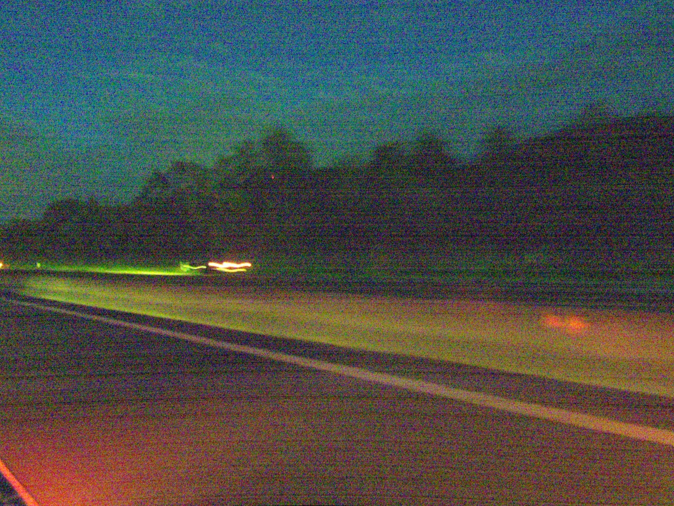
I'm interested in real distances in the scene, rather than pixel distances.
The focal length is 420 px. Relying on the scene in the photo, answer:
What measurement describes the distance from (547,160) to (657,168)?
7.25 meters

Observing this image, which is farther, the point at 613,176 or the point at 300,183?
the point at 300,183

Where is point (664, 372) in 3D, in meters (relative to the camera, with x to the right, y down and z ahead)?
(1.18, 0.42, 1.60)

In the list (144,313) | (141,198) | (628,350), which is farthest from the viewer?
(141,198)

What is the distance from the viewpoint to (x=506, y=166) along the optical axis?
37802mm

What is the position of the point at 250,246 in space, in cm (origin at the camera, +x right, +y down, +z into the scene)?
(-961, -76, 4591)

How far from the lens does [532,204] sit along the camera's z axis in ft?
105

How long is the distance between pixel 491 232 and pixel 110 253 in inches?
2264

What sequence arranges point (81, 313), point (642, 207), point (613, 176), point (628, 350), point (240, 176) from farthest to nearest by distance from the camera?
1. point (240, 176)
2. point (613, 176)
3. point (642, 207)
4. point (81, 313)
5. point (628, 350)

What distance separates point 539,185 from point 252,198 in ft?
111

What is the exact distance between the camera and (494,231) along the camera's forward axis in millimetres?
31205

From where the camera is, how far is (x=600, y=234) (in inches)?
1000

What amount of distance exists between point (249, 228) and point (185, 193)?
102 ft

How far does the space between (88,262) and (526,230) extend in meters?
71.9

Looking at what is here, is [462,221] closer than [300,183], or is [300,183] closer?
[462,221]

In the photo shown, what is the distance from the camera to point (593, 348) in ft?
5.78

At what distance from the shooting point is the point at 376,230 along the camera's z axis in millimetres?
33984

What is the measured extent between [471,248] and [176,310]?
24.6 meters

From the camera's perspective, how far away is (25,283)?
18.3m

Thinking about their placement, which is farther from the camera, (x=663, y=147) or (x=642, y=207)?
(x=663, y=147)

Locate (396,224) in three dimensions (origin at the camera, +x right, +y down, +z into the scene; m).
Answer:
(4.67, -2.14, 33.52)

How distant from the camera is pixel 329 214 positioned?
149 feet

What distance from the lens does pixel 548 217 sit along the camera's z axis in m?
26.6
